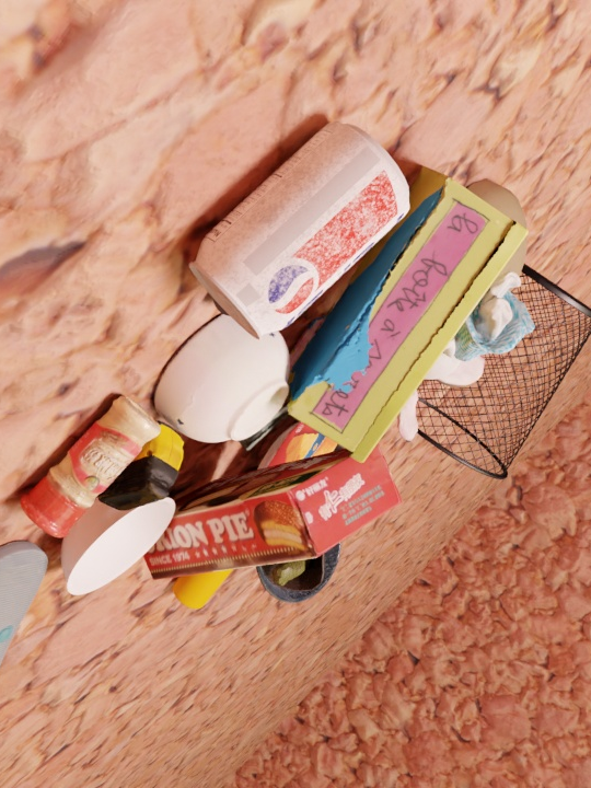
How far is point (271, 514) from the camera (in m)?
0.85
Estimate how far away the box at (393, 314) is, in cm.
80.4
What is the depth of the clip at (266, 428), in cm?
95.3
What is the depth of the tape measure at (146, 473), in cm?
75.3
